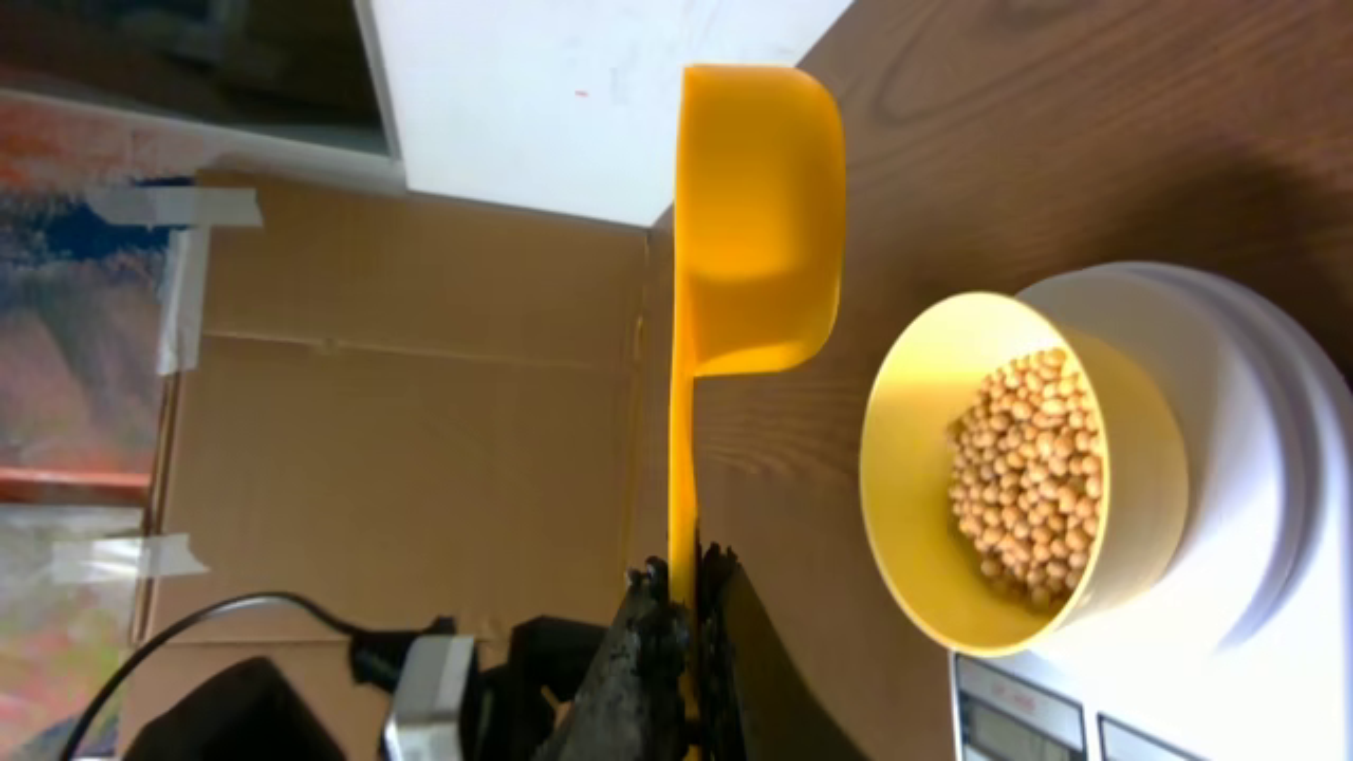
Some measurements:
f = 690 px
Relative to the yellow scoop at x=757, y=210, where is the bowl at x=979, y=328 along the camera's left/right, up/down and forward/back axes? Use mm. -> 97 millimeters to the right, 9 millimeters down and 136 millimeters forward.
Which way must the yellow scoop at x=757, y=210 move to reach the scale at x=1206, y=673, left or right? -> Right.
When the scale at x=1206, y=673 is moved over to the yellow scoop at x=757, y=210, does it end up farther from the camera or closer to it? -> Closer.
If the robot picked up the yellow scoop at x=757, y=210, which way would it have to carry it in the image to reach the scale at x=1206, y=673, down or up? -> Down.
